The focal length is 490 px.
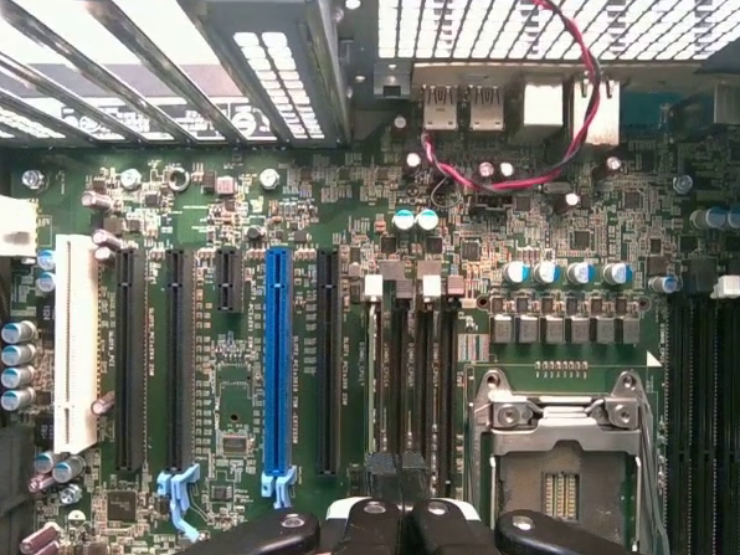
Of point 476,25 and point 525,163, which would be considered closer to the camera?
point 476,25

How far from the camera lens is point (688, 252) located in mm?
202

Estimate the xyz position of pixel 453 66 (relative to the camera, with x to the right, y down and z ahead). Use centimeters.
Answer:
(2.9, -7.4, 17.0)

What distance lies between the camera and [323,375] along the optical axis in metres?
0.195

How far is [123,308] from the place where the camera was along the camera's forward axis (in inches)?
7.80

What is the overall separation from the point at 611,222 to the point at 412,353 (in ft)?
0.325

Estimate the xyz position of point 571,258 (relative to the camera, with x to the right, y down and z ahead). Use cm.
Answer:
(8.4, -0.8, 20.3)

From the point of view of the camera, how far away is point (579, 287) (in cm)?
20.2

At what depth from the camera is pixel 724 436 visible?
0.647 feet

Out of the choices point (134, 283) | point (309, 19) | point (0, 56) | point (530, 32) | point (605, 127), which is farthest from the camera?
point (134, 283)

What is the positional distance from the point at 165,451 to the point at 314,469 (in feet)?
0.208

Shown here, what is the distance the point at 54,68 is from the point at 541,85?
0.154 metres

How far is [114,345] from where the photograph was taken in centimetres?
20.1

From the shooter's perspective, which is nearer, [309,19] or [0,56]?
[309,19]

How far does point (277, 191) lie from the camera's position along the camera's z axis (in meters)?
0.205

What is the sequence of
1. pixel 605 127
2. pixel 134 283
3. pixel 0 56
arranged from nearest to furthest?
pixel 0 56
pixel 605 127
pixel 134 283

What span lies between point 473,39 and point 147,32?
0.095 m

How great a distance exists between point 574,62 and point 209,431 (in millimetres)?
199

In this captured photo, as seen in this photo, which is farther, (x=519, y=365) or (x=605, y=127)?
(x=519, y=365)

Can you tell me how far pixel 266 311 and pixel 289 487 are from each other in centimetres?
7.5

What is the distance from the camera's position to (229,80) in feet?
0.465

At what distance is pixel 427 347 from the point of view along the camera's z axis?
7.91 inches

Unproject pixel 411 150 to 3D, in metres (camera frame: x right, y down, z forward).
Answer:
(0.017, -0.053, 0.204)
